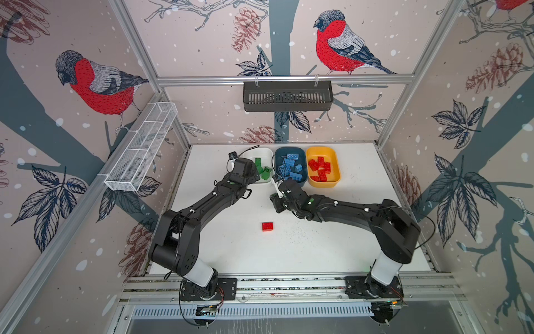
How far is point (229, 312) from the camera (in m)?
0.71
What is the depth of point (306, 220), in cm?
64.2
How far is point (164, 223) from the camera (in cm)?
46.5
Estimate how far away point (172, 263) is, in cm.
44.3
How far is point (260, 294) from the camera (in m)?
0.74
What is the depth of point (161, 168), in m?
1.02
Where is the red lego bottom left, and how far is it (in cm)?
(267, 226), 89.3 cm
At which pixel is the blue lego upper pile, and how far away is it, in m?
(296, 157), 1.150 m
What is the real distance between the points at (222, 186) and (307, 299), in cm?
51.5
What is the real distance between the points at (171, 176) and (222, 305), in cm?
72.3
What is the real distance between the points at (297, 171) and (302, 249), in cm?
39.6
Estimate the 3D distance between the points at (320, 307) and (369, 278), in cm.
20.8
